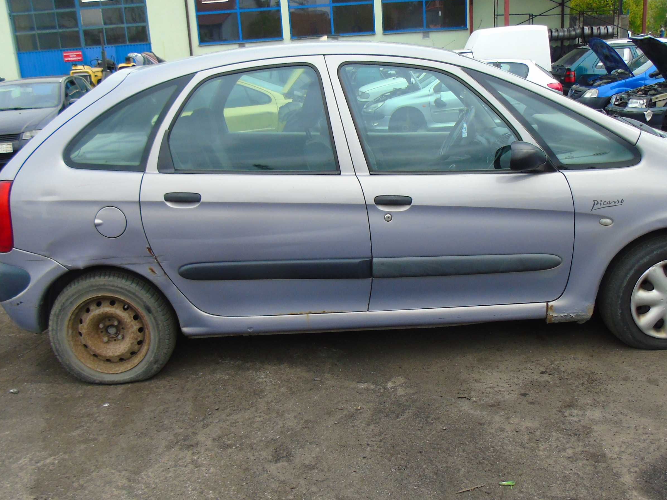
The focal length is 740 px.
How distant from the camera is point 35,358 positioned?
4.52 meters

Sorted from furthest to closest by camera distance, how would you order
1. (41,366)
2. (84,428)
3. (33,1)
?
(33,1) > (41,366) > (84,428)

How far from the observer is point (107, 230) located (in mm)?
3772

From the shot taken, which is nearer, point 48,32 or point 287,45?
point 287,45

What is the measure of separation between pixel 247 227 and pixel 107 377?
116cm

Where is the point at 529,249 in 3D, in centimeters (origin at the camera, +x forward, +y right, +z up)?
(381, 101, 0)

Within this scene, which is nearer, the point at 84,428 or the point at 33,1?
the point at 84,428

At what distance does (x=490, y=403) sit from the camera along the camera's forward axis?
3.56 metres

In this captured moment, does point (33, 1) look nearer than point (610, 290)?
No

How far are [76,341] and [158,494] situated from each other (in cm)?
128

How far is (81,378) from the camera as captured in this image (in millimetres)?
4049

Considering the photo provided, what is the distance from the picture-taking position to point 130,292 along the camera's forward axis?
3.90m

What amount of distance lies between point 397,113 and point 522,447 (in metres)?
1.82

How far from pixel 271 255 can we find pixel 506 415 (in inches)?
54.8

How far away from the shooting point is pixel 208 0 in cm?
2711

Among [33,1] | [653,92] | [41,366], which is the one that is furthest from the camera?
[33,1]

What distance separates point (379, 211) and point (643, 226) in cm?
138

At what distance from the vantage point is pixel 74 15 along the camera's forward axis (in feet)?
90.7

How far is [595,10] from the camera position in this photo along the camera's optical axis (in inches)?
1987

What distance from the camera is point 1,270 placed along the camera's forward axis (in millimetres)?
3961

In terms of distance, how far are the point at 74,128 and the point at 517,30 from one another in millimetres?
13772

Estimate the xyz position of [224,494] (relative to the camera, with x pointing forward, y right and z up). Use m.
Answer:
(2.98, -0.44, -0.98)

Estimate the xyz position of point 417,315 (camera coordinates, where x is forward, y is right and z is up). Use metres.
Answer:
(3.89, 0.44, -0.35)
